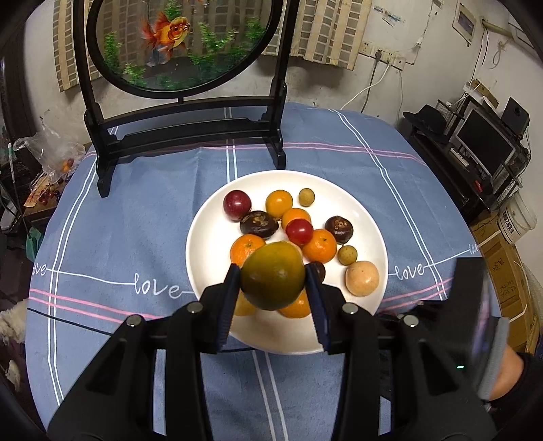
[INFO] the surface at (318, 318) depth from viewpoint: 8.2 cm
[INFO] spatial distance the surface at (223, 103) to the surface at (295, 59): 73.1 cm
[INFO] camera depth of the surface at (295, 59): 76.7 cm
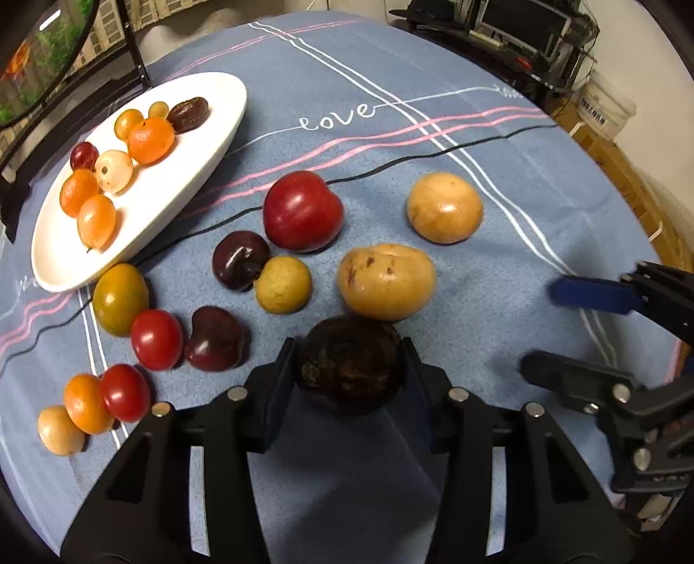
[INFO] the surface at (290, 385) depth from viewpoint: 9.9 cm
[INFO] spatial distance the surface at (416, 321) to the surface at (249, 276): 8.7 cm
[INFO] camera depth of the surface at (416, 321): 13.0 cm
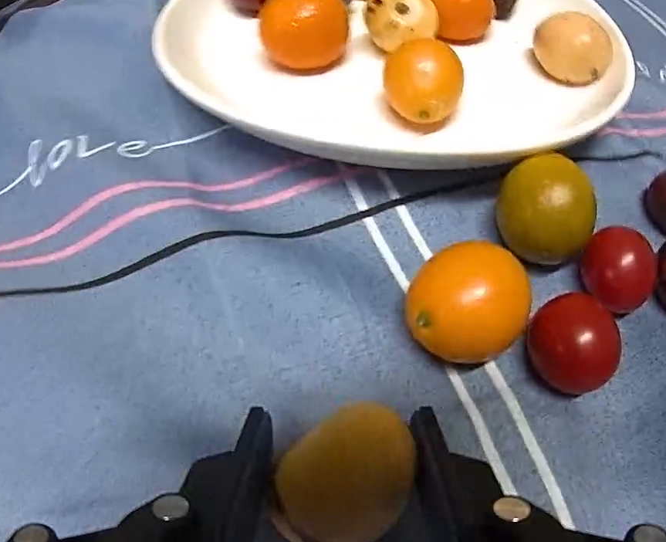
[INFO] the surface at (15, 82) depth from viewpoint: 24.5 cm
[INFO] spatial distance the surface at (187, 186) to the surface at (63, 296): 6.6 cm
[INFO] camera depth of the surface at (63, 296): 15.9 cm
